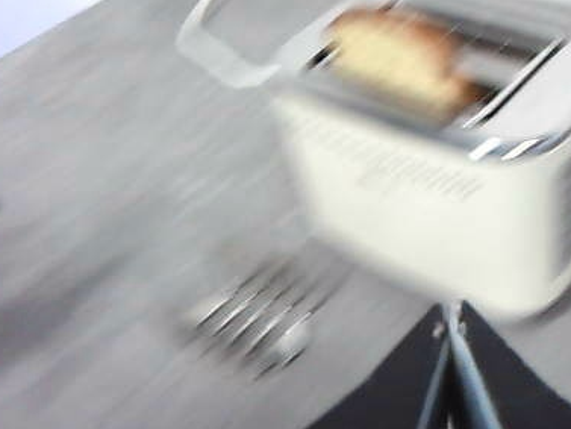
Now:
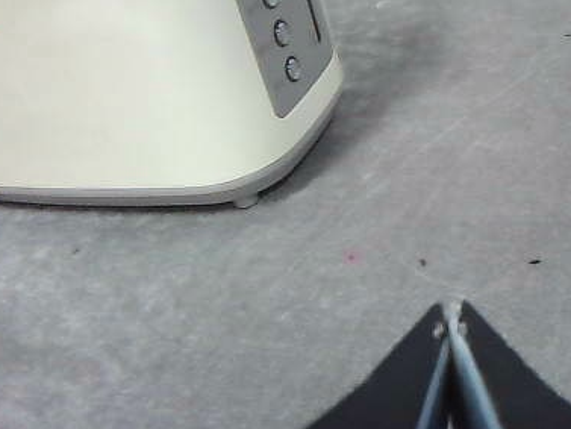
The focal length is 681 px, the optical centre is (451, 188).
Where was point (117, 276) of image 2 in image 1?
hidden
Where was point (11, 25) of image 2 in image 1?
[410, 195]
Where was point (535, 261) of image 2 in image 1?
out of view
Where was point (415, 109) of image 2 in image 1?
out of view
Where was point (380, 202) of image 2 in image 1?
out of view
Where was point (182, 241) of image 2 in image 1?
hidden
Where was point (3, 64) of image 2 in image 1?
[395, 207]
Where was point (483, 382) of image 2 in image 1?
on the gripper
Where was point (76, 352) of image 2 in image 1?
hidden
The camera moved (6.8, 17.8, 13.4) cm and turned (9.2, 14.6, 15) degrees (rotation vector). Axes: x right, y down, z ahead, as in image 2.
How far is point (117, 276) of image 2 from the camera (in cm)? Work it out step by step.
Match in image 1: hidden, so can't triangulate
Depth ≈ 34.7 cm
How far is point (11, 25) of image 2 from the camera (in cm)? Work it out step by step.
Match in image 1: (410, 195)
Lens distortion: small
Without the rotation = (410, 195) rotated by (-9.2, -14.6, -15) degrees = (247, 343)
Disparity in y = 343 - 25 = 318 px
Pixels from centre = 343 - 188 = 155 px
Depth = (focal length * move down - pixels from centre * move ahead) / disparity = (681 * 17.8 - 155 * 13.4) / 318 = (12121.8 - 2077) / 318 = 10044.8 / 318 = 31.6 cm
